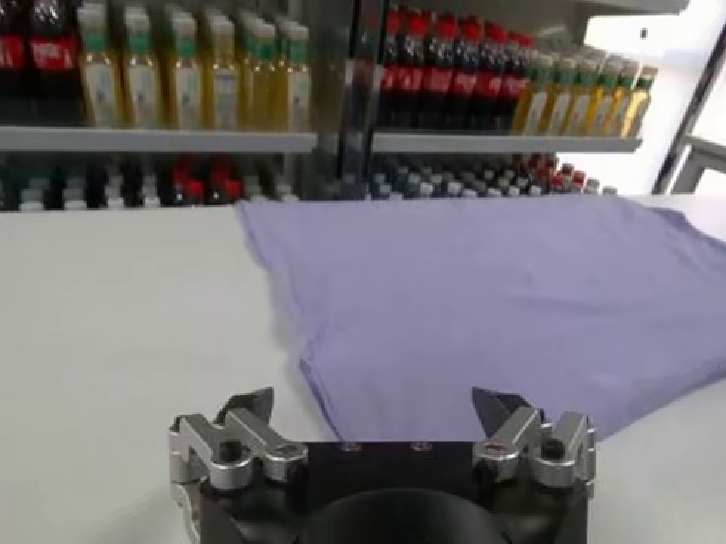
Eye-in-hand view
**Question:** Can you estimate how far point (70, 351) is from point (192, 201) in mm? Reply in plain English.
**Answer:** Going straight from point (192, 201) to point (70, 351) covers 743 mm.

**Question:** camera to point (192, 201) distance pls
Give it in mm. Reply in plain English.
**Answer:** Point (192, 201) is at a depth of 985 mm.

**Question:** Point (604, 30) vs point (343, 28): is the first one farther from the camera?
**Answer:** Yes

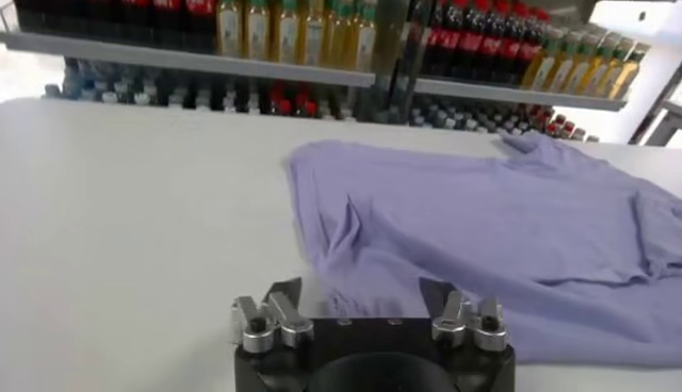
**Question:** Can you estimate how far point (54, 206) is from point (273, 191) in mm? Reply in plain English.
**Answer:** Going straight from point (273, 191) to point (54, 206) covers 179 mm.

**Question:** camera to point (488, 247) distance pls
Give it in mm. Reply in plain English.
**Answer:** Point (488, 247) is at a depth of 337 mm.

